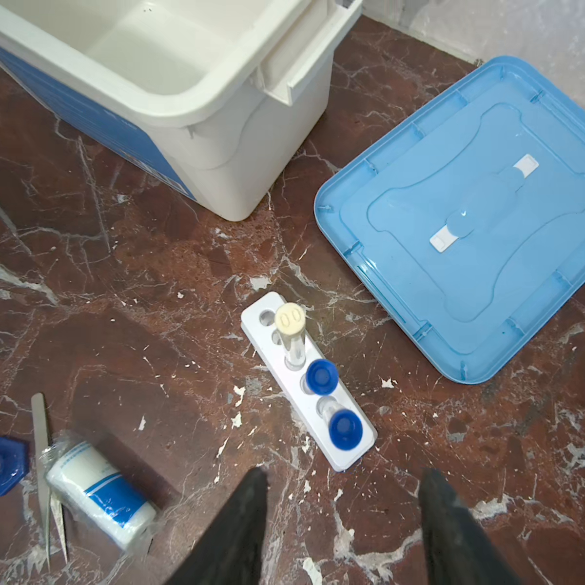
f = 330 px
Which of the white-capped tube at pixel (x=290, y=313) or the blue cap at pixel (x=346, y=429) would a wiper moving upward from the image's bottom border reach sooner?
The blue cap.
If the screen darkens row by row starting at the bottom, which of the blue cap at pixel (x=346, y=429) or the white-capped tube goes dark first?
The blue cap.
